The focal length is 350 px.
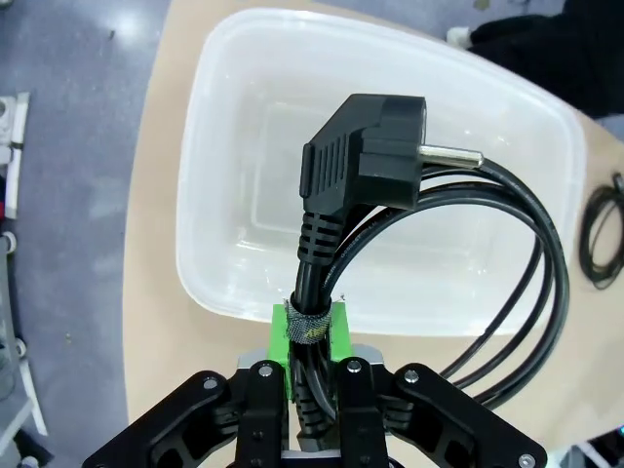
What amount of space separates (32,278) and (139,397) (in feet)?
4.05

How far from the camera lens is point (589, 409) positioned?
19.99 inches

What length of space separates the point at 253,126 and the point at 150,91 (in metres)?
0.11

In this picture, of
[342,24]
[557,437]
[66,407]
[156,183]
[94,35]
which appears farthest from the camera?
[66,407]

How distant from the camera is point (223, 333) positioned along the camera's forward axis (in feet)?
1.18

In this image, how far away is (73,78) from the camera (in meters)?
1.02

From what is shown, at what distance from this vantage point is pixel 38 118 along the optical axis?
102.8 cm

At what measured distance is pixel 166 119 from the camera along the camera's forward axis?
0.31 metres

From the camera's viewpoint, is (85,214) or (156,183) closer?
(156,183)

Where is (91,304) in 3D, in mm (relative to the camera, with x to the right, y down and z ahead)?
(-874, 259, 1203)

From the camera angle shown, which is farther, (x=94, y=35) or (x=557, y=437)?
(x=94, y=35)

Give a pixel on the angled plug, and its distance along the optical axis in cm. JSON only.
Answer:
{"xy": [366, 157], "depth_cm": 11.3}

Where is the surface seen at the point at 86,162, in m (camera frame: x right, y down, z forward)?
(-0.826, -0.284, 1.097)

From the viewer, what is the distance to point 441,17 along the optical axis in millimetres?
1134

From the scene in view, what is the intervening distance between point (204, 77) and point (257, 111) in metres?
0.10

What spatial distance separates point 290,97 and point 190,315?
0.24 m

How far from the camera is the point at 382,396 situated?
3.88 inches

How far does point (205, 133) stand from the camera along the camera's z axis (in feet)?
0.74
